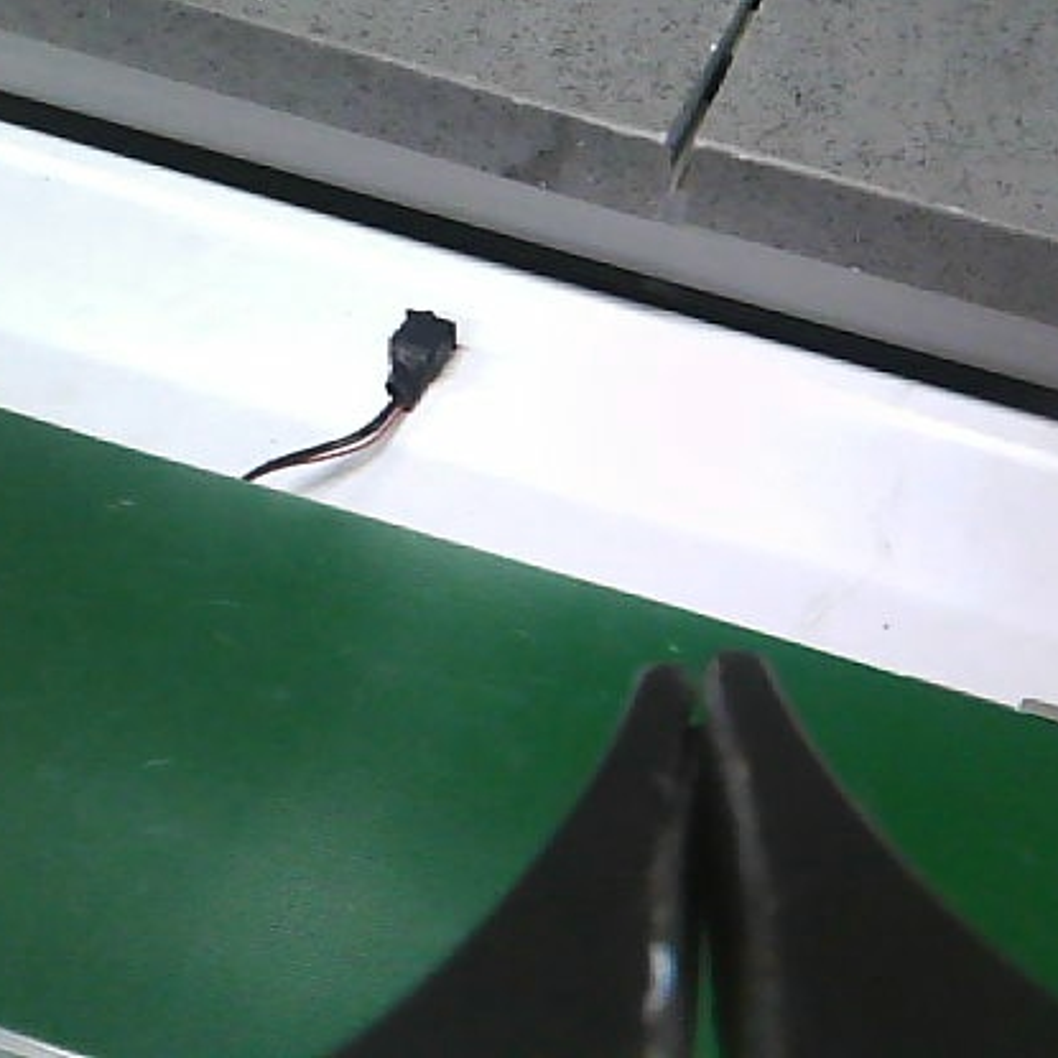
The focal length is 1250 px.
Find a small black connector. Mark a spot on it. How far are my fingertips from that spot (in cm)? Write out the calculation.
Where the fingertips would meet: at (722, 761), depth ≈ 11.7 cm
Small black connector: at (424, 345), depth ≈ 48.8 cm
Ahead = object depth − fingertip depth = 48.8 − 11.7 = 37.1 cm
Right of the fingertips ≈ -10.6 cm
Down from the fingertips ≈ -6.0 cm
Distance = √(ahead² + right² + down²) = √(37.1² + (-10.6)² + (-6.0)²) = 39.0 cm
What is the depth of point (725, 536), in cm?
45.4
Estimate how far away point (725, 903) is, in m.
0.09
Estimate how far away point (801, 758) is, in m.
0.09
